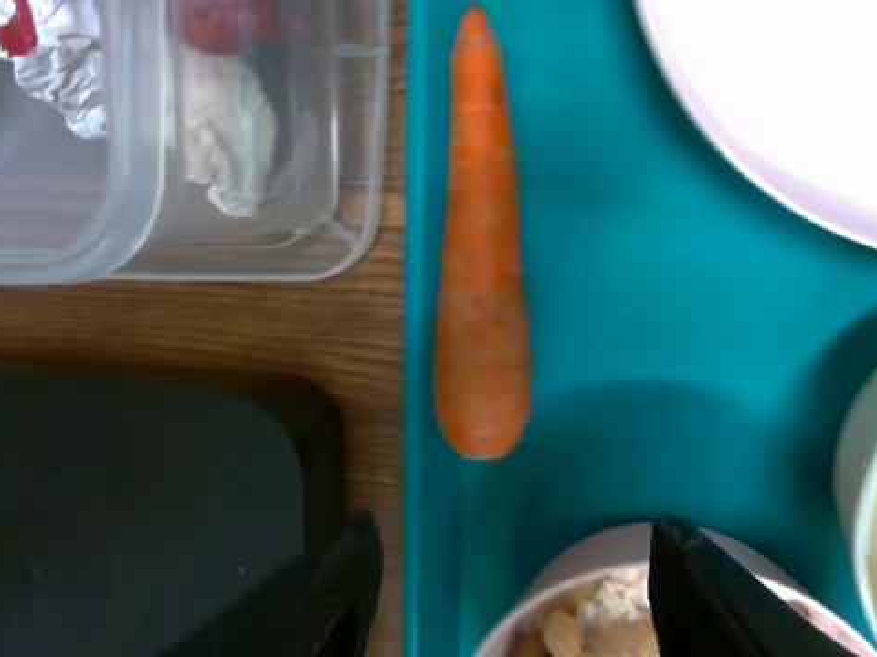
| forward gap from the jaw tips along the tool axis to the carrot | 7.5 cm |
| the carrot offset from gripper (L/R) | 0.9 cm left |
